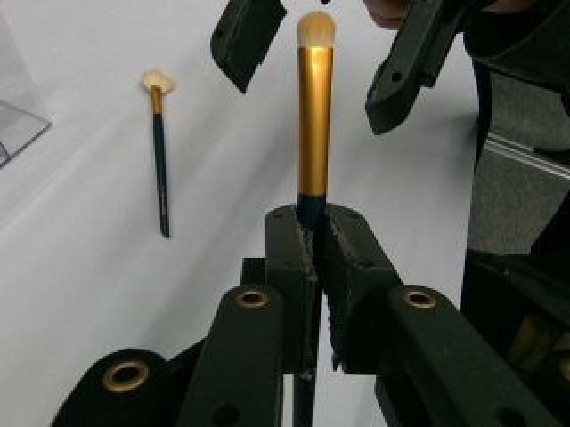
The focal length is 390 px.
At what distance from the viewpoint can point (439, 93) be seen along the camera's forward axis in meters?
0.369

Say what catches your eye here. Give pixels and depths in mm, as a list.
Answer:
- makeup brush (314, 114): 81 mm

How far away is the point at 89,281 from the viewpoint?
8.78 inches

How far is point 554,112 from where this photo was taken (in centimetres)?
149.3

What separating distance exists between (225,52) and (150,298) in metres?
0.147

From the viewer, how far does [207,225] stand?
0.255m

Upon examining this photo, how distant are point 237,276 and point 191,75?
7.77 inches

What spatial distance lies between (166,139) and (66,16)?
0.192m

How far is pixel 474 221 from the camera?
114.4 cm

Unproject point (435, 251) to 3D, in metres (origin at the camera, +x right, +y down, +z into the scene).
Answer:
(0.103, 0.026, 0.265)

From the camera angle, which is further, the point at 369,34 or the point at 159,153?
the point at 369,34

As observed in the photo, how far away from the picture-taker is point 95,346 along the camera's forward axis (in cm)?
20.4

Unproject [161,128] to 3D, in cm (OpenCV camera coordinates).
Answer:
(-9.3, -6.4, 29.0)

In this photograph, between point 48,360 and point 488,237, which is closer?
point 48,360

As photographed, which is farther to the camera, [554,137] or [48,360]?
[554,137]

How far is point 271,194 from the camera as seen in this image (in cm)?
27.6

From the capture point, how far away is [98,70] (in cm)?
32.7

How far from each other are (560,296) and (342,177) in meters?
0.235
